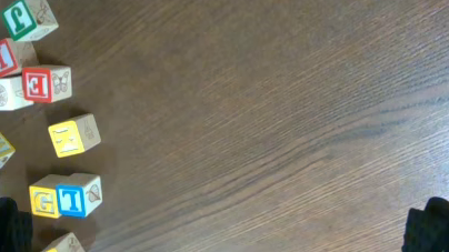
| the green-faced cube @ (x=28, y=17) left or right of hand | left |
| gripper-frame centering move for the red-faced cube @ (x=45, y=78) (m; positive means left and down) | [0.139, 0.053] |
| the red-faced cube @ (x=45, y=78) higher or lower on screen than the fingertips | higher |
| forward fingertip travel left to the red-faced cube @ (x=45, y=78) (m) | 0.223 |
